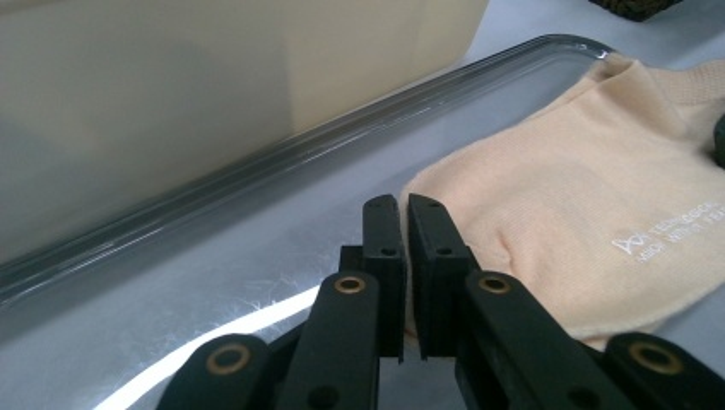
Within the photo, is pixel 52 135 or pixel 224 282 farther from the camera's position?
pixel 224 282

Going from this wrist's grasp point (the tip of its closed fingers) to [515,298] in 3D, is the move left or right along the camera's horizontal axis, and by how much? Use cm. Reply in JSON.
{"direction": "right", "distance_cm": 1.7}

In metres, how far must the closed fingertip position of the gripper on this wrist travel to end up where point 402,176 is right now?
0.04

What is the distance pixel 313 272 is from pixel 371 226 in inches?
1.68

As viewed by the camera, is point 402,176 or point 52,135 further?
point 402,176

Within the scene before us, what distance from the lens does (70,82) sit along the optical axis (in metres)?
0.08

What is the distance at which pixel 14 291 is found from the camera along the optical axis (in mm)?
112

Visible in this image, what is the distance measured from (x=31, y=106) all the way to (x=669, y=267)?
0.17 metres

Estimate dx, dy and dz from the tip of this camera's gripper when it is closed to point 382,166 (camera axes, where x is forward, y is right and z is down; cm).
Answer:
(3.4, -0.2, -2.3)

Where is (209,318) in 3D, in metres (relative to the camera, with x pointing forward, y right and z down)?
(0.113, -0.047, 0.035)

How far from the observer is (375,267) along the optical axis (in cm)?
7.7

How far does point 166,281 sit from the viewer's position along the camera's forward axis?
0.389ft

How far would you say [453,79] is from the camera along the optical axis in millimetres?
175

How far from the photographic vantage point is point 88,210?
4.51 inches

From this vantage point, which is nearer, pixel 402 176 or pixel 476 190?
pixel 476 190

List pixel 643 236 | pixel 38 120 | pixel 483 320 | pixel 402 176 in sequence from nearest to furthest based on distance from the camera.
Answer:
pixel 483 320 < pixel 38 120 < pixel 643 236 < pixel 402 176

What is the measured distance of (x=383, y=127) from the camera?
0.521 feet

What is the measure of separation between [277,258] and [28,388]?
0.244ft

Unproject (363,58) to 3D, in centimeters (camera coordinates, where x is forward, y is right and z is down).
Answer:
(13.8, 0.0, -5.5)

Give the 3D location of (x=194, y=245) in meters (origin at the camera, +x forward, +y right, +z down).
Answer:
(0.126, -0.057, 0.014)

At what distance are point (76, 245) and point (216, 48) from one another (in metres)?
0.08

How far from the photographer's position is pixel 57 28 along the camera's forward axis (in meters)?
0.07

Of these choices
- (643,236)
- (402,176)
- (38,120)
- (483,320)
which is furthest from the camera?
(402,176)

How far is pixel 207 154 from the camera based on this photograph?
127 mm

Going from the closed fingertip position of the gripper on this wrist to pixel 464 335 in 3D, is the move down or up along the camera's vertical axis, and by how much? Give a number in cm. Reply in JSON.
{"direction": "down", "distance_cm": 1.8}

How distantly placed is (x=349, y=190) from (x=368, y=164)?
15 mm

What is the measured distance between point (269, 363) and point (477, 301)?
36mm
